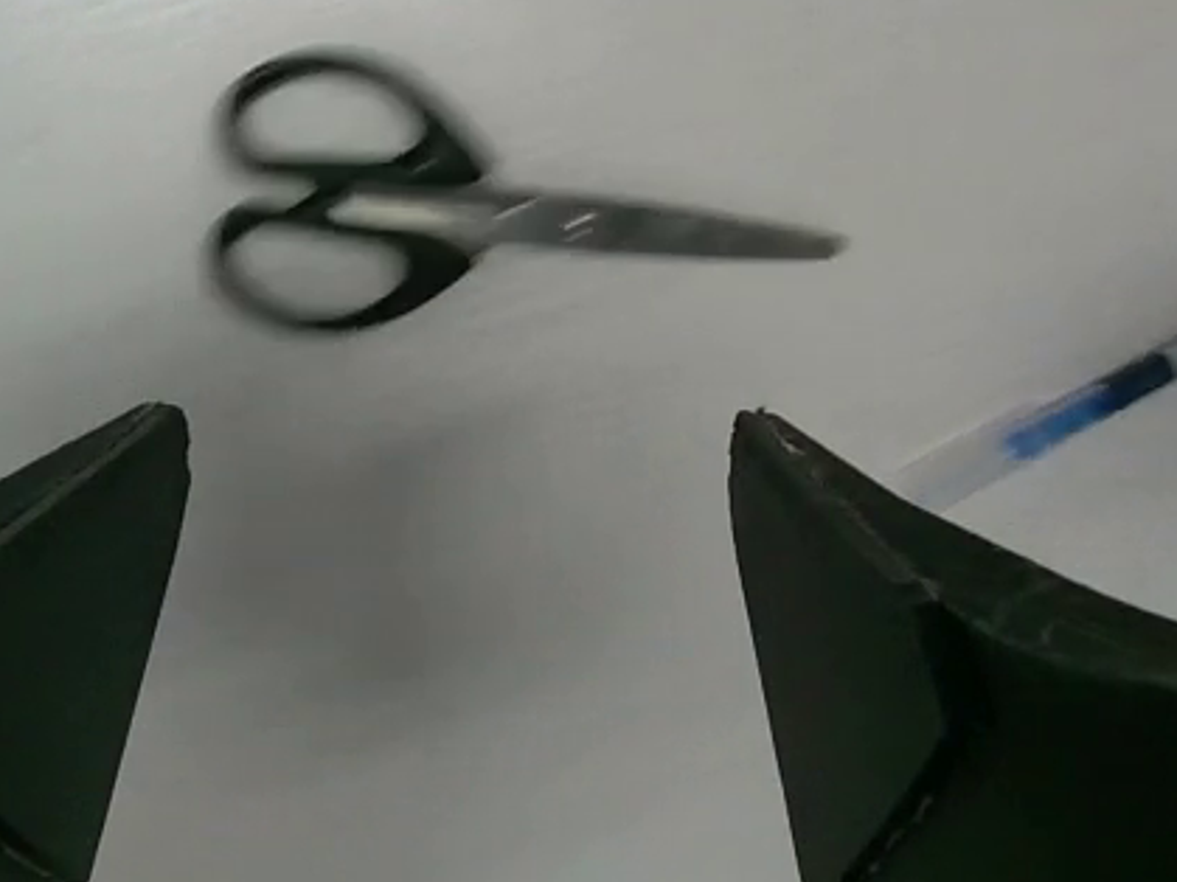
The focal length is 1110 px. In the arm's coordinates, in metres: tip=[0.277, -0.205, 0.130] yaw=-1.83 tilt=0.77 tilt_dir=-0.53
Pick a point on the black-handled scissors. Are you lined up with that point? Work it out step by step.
Black-handled scissors: at (422, 206)
Where the gripper would land, going straight down: (351, 306)
Offset right in the image ≈ 0.017 m
Offset up in the image ≈ 0.023 m
Image right, in the arm's axes = (cos(yaw), sin(yaw)) = (cos(-1.83), sin(-1.83)) = (-0.256, -0.967)
Image up, in the arm's axes = (-sin(yaw), cos(yaw)) = (0.967, -0.256)
Move = offset right × image right + offset up × image up = 0.017 × (-0.256, -0.967) + 0.023 × (0.967, -0.256) = (0.018, -0.022) m
New position = tip + move = (0.277, -0.205) + (0.018, -0.022) = (0.295, -0.227) m
Length of the move = √(0.018² + (-0.022)²) = 0.028 m
Lined up (within 0.02 m)? 0.028 ≥ 0.02, so no
